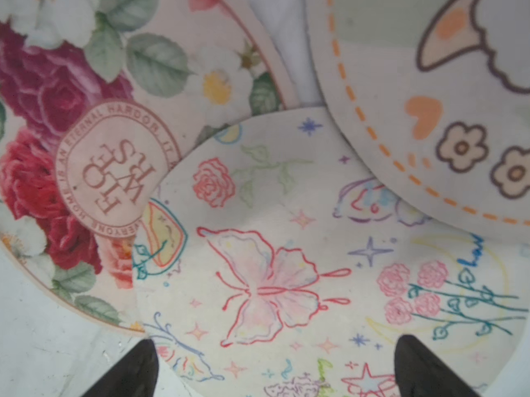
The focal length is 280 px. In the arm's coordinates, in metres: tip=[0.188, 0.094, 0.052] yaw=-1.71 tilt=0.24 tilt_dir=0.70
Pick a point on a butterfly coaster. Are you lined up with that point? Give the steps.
Butterfly coaster: pixel (269, 278)
Going straight down, the gripper lands at: (291, 283)
Error right in the picture ≈ -0.010 m
Error up in the picture ≈ 0.002 m
Picture right, in the arm's axes = (cos(yaw), sin(yaw)) = (cos(-1.71), sin(-1.71)) = (-0.139, -0.990)
Picture up, in the arm's axes = (-sin(yaw), cos(yaw)) = (0.990, -0.139)
Move = error right × picture right + error up × picture up = -0.010 × (-0.139, -0.990) + 0.002 × (0.990, -0.139) = (0.003, 0.010) m
New position = tip + move = (0.188, 0.094) + (0.003, 0.010) = (0.191, 0.104) m
Length of the move = √(0.003² + 0.010²) = 0.010 m
Lined up (within 0.02 m)? 0.010 < 0.02, so yes
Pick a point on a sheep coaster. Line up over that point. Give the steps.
Sheep coaster: pixel (481, 103)
Going straight down, the gripper lands at: (291, 283)
Error right in the picture ≈ 0.067 m
Error up in the picture ≈ 0.077 m
Picture right, in the arm's axes = (cos(yaw), sin(yaw)) = (cos(-1.71), sin(-1.71)) = (-0.139, -0.990)
Picture up, in the arm's axes = (-sin(yaw), cos(yaw)) = (0.990, -0.139)
Move = error right × picture right + error up × picture up = 0.067 × (-0.139, -0.990) + 0.077 × (0.990, -0.139) = (0.067, -0.077) m
New position = tip + move = (0.188, 0.094) + (0.067, -0.077) = (0.255, 0.017) m
Length of the move = √(0.067² + (-0.077)²) = 0.102 m
Already lined up (within 0.02 m)? 0.102 ≥ 0.02, so no
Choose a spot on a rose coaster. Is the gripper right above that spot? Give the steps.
Rose coaster: pixel (56, 103)
Going straight down, the gripper lands at: (291, 283)
Error right in the picture ≈ -0.108 m
Error up in the picture ≈ 0.077 m
Picture right, in the arm's axes = (cos(yaw), sin(yaw)) = (cos(-1.71), sin(-1.71)) = (-0.139, -0.990)
Picture up, in the arm's axes = (-sin(yaw), cos(yaw)) = (0.990, -0.139)
Move = error right × picture right + error up × picture up = -0.108 × (-0.139, -0.990) + 0.077 × (0.990, -0.139) = (0.091, 0.096) m
New position = tip + move = (0.188, 0.094) + (0.091, 0.096) = (0.279, 0.190) m
Length of the move = √(0.091² + 0.096²) = 0.132 m
Lined up (within 0.02 m)? 0.132 ≥ 0.02, so no
